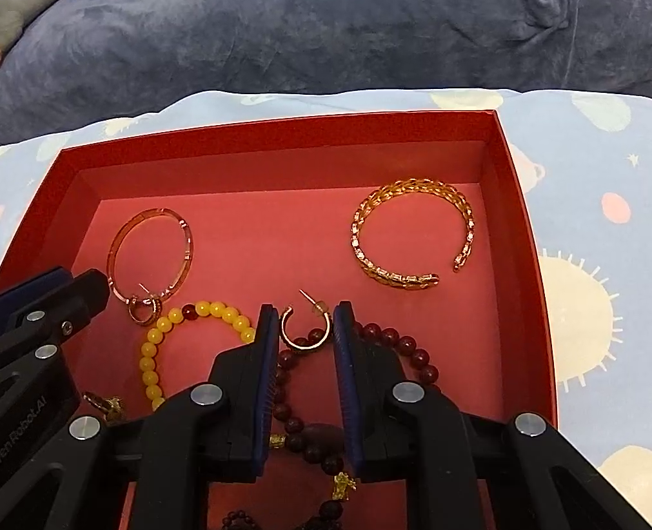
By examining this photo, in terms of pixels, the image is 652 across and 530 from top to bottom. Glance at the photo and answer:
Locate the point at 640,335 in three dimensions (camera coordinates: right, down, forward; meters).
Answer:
(0.143, 0.037, 0.139)

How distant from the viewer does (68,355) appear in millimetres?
181

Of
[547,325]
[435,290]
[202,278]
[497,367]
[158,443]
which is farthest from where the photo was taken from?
[202,278]

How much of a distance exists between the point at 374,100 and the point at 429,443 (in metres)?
0.216

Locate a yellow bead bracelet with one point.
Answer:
(188, 334)

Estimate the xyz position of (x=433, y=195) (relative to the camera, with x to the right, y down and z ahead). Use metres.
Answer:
(0.053, -0.034, 0.190)

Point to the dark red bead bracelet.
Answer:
[407,347]

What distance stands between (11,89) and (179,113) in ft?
2.571

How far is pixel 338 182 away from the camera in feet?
0.656

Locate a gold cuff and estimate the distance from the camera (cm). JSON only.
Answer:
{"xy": [411, 238], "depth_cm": 18.3}

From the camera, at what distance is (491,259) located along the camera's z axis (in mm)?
169

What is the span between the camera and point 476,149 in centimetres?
17.1

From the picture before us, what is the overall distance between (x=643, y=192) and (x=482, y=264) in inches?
4.60

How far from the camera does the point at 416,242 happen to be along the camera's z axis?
0.181 meters

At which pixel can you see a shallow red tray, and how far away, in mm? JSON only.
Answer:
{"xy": [454, 334], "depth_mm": 159}

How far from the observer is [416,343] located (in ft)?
0.524

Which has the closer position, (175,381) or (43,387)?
(43,387)

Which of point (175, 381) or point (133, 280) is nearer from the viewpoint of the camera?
point (175, 381)

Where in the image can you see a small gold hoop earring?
(304, 334)

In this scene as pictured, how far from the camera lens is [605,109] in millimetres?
204

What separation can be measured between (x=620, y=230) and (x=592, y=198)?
0.078 feet

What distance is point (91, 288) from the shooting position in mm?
141
